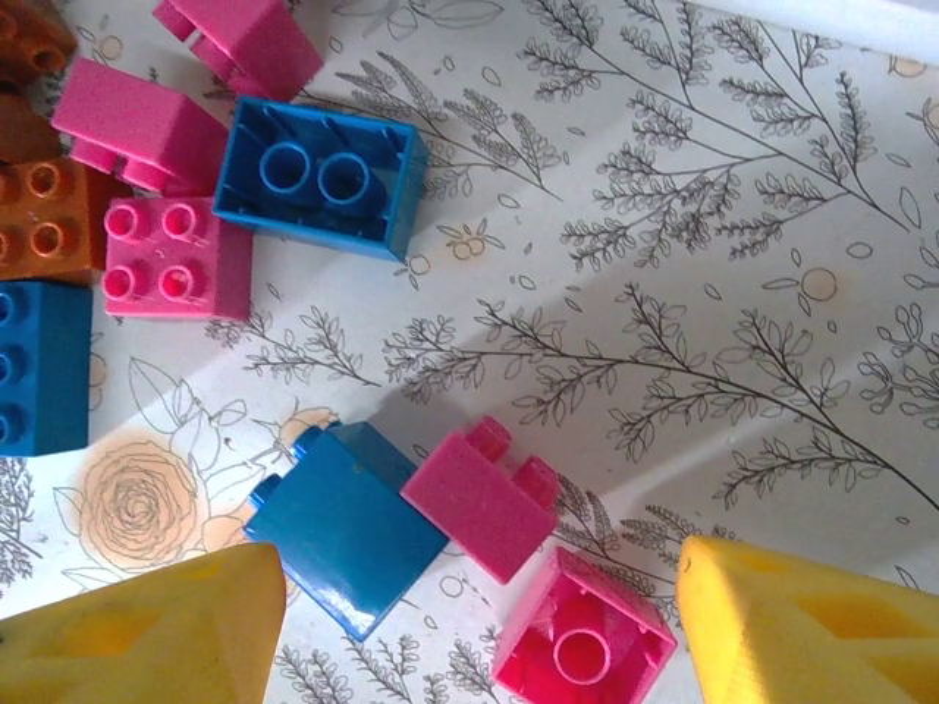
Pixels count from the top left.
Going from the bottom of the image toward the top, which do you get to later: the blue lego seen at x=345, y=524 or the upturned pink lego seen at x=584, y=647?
the blue lego
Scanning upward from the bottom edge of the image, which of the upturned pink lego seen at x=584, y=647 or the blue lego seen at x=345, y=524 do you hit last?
the blue lego
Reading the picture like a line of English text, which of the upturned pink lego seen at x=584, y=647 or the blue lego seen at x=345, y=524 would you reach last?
the upturned pink lego
